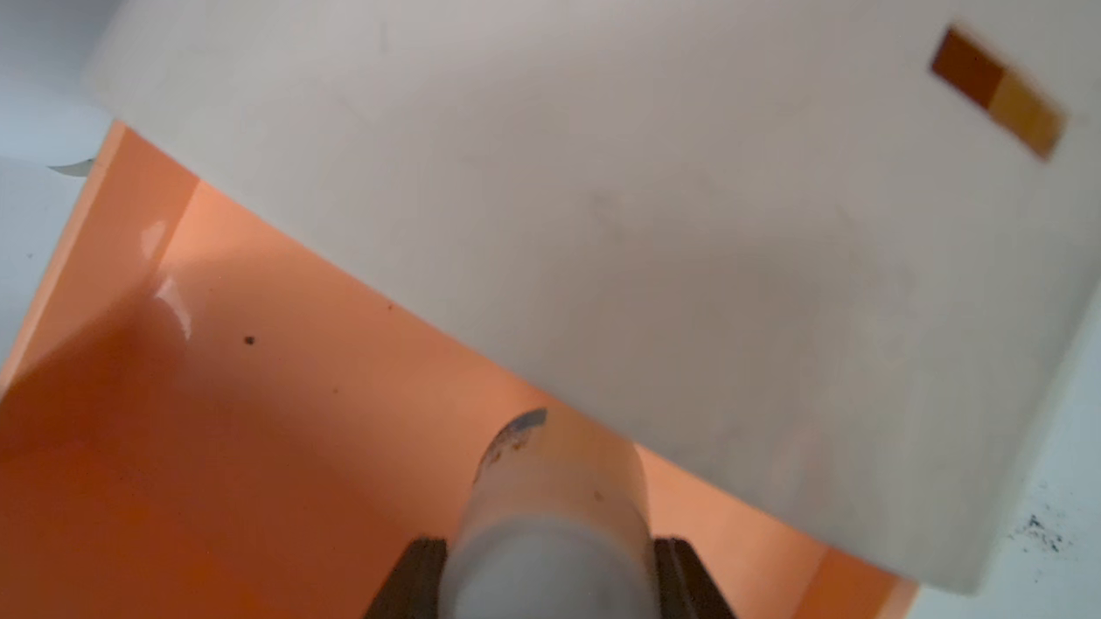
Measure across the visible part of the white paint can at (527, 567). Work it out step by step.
Actual size ≈ 2.9 cm
Edges: (442, 576), (653, 555)
Apparent size = sqrt((653 - 442)^2 + (576 - 555)^2) = 212 px
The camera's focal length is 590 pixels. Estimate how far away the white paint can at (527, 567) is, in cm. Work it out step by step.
Depth = focal length * actual size / apparent size = 590 * 2.9 / 212 = 8.1 cm
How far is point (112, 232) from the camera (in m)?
0.146
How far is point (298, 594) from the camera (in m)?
0.150
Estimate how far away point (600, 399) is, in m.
0.068
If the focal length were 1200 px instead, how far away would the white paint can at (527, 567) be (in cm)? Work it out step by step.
Depth = focal length * actual size / apparent size = 1200 * 2.9 / 212 = 16.4 cm
